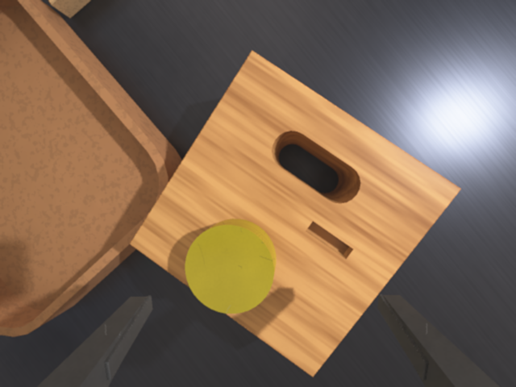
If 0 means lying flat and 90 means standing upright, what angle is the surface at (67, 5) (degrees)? 90°.
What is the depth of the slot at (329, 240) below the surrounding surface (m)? 0.008 metres.
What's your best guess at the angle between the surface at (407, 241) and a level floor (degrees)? 0°.
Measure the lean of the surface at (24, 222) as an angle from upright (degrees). 90°.
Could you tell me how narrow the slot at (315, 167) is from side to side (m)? 0.020 metres.
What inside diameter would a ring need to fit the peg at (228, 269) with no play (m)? 0.042 metres.
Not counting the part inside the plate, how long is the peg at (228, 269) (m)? 0.018 metres.
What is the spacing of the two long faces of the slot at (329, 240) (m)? 0.006 metres.
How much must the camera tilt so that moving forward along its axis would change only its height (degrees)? 8°.
